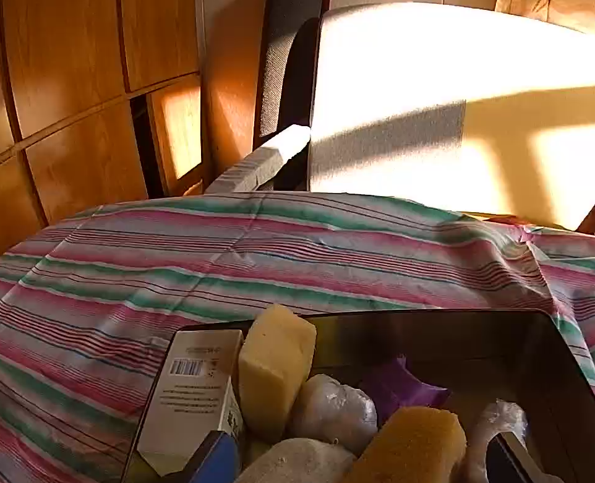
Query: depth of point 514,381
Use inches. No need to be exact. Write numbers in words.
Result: ten inches
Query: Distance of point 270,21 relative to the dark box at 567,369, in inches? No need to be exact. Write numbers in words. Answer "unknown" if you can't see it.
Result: forty-five inches
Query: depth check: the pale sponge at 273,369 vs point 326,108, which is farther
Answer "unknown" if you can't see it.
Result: point 326,108
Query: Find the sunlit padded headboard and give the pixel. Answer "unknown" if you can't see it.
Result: 487,103
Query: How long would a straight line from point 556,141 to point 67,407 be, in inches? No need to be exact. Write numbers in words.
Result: forty inches
